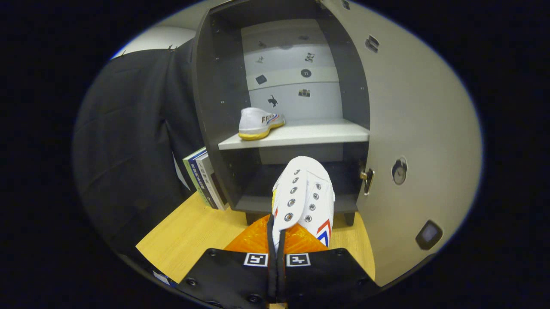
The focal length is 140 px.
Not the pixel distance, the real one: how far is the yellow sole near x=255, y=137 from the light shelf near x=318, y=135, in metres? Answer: 0.119
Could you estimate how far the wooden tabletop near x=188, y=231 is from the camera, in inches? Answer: 14.2
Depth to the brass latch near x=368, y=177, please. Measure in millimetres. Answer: 227
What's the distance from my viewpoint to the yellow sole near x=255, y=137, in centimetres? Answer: 26.1
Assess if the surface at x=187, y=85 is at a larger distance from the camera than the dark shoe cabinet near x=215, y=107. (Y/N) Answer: Y
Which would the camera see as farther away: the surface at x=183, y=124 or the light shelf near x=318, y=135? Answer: surface at x=183, y=124
